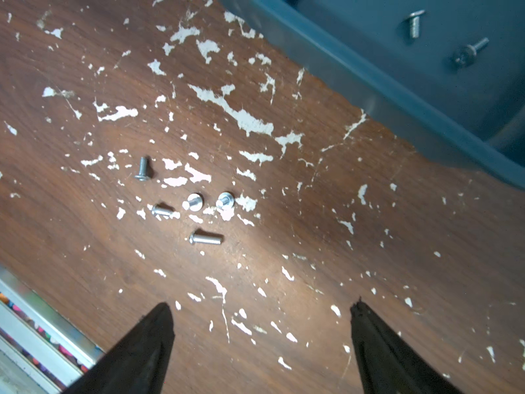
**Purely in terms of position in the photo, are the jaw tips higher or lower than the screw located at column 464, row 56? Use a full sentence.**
In the photo, the jaw tips appear lower than the screw located at column 464, row 56.

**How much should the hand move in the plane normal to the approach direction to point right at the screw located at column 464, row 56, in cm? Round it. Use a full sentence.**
Aligning the claw with the screw located at column 464, row 56 in the gripper frame takes 12 cm right and 10 cm up.

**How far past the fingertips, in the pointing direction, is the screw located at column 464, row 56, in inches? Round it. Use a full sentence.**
The along-axis distance from the fingertips to the screw located at column 464, row 56 works out to 3 in.

